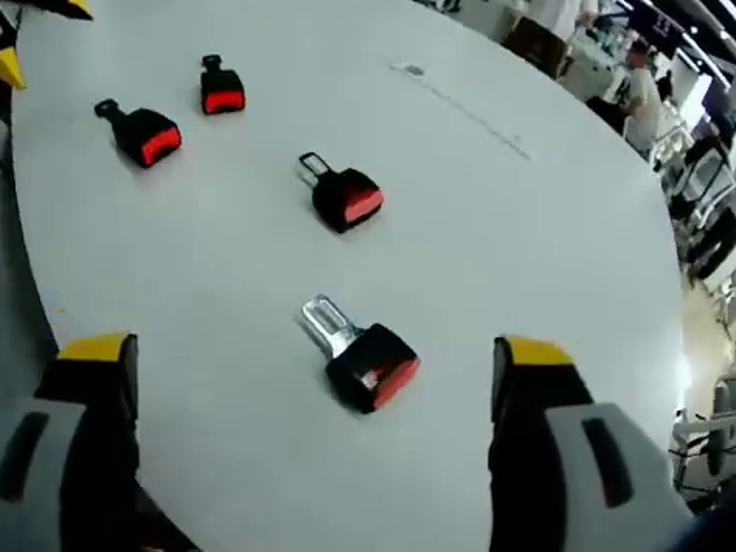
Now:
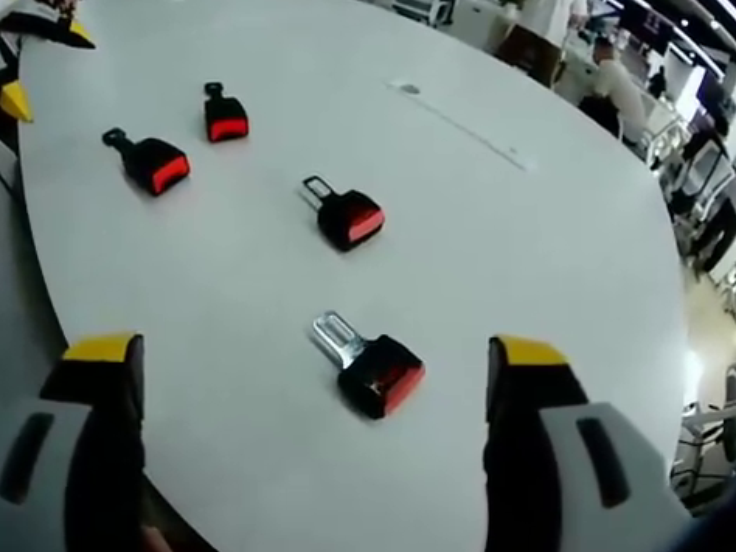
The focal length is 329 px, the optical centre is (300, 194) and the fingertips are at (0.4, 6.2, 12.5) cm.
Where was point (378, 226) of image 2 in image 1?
[376, 207]
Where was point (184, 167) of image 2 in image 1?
[175, 138]
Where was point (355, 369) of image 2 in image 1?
[345, 359]
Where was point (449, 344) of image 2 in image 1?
[446, 335]
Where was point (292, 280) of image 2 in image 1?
[284, 262]
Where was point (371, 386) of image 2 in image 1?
[362, 378]
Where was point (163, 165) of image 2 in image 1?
[154, 136]
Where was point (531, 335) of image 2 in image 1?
[535, 335]
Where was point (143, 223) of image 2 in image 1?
[133, 196]
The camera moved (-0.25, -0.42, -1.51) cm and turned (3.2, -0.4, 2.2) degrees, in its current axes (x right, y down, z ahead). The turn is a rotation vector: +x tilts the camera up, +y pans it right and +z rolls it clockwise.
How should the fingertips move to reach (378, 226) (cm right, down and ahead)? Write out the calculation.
Same point in image 1: (376, 207)
Lens distortion: small
Corrected for the turn = (376, 207) rotated by (-3.2, 0.4, -2.2) degrees = (379, 223)
Disparity in y = 223 − 226 = -3 px, too small to triangulate
Depth by eye ≈ 29.4 cm
Right of the camera = (x − centre x) × depth ÷ focal length = (378 − 300) × 29.4 ÷ 329 = 7.0 cm
Down from the camera = (y − centre y) × depth ÷ focal length = (226 − 194) × 29.4 ÷ 329 = 2.9 cm
Offset = (right, down, depth) − fingertips = (7.0, 2.9, 29.4) − (0.4, 6.2, 12.5) = (6.6, -3.3, 16.9) cm
If I closed now, would that point be between the fingertips? no
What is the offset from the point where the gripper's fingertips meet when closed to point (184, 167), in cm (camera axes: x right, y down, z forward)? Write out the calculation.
Same point in image 1: (175, 138)
Lens distortion: small
Corrected for the turn = (175, 138) rotated by (-3.2, 0.4, -2.2) degrees = (177, 162)
Disparity in x = 177 − 184 = -7 px, too small to triangulate
Depth by eye ≈ 32.1 cm
Right of the camera ≈ -11.9 cm
Down from the camera ≈ -2.8 cm
Offset = (right, down, depth) − fingertips = (-11.9, -2.8, 32.1) − (0.4, 6.2, 12.5) = (-12.3, -9.0, 19.6) cm
If I closed now, would that point be between the fingertips? no
